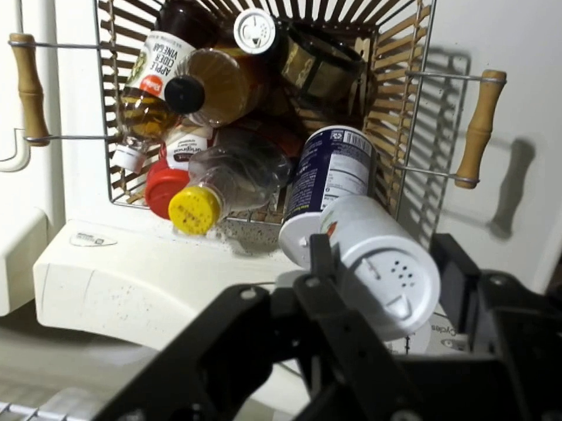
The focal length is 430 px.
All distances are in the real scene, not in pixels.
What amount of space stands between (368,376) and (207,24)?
46.3 centimetres

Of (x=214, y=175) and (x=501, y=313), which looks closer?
(x=501, y=313)

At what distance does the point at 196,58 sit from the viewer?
39.5cm

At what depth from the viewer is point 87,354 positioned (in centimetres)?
84.7

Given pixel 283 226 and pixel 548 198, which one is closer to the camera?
pixel 283 226

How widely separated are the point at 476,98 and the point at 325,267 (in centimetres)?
43.9

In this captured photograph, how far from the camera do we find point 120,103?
0.473 metres

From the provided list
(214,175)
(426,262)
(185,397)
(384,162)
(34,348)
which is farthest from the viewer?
(34,348)

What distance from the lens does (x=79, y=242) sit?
0.598 metres

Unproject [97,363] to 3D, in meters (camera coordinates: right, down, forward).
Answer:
(-0.346, 0.290, 0.832)

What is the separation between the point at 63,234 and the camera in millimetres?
610

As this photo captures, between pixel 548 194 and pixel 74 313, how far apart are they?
0.632 metres

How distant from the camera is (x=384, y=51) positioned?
462 millimetres

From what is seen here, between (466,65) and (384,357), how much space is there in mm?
483

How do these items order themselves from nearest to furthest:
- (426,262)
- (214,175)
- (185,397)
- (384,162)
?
(185,397)
(426,262)
(214,175)
(384,162)

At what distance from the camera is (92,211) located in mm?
624

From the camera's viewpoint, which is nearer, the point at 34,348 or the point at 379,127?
the point at 379,127

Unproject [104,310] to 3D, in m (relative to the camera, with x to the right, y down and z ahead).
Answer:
(-0.234, 0.133, 0.586)

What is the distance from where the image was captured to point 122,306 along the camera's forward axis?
577 mm

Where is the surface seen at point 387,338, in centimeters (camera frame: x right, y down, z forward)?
(4.0, 4.8, 15.7)

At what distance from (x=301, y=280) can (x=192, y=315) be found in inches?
17.37

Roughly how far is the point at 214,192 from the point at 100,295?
0.338 meters

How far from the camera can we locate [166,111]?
47.0 centimetres
